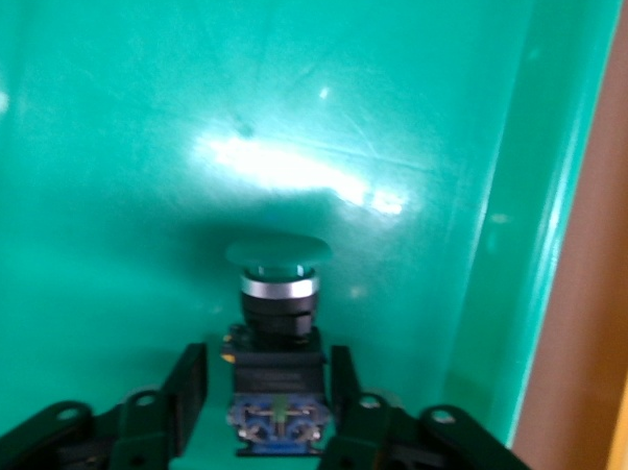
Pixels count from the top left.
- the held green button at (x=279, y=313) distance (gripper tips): 3.2 centimetres
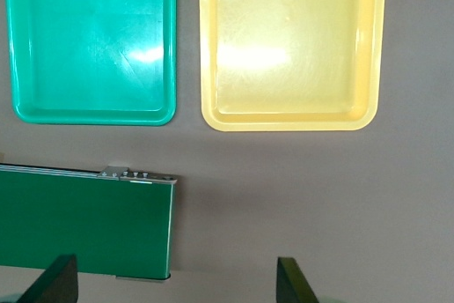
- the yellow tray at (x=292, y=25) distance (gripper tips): 44.9 centimetres
